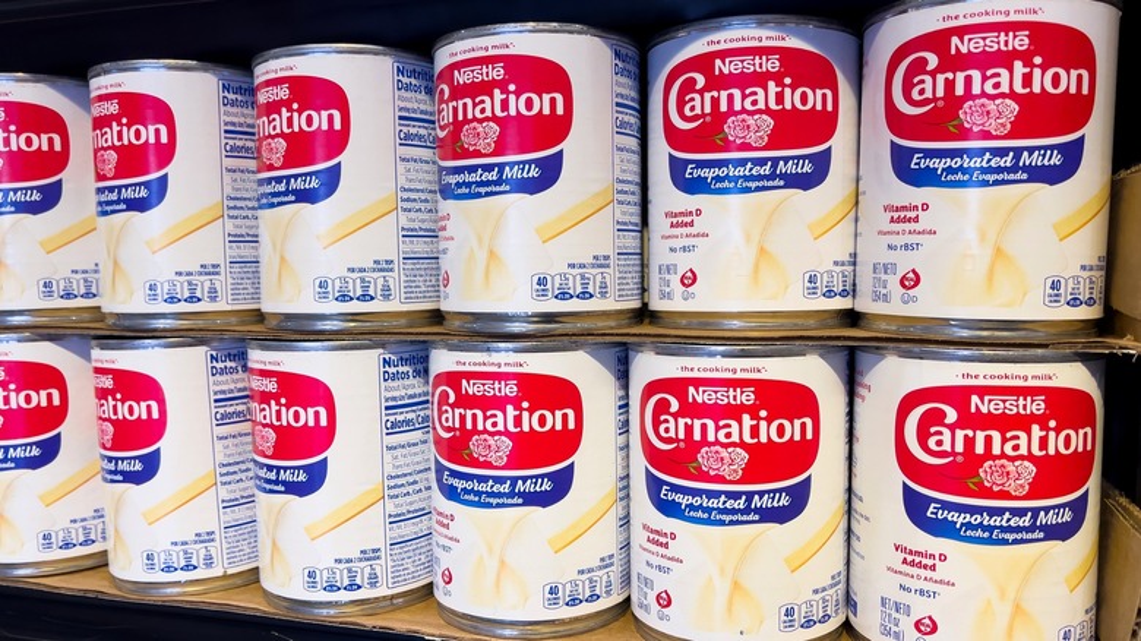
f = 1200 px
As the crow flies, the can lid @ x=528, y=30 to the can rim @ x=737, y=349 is 5.0 inches.
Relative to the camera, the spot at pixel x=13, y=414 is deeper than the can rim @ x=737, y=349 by 3.4 inches.
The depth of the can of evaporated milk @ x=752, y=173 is 15.6 inches.
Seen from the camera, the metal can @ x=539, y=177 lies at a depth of 16.0 inches.
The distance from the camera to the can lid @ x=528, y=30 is 15.8 inches.
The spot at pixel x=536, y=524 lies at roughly 16.3 inches from the camera.
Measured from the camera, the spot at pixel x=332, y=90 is 16.7 inches away.
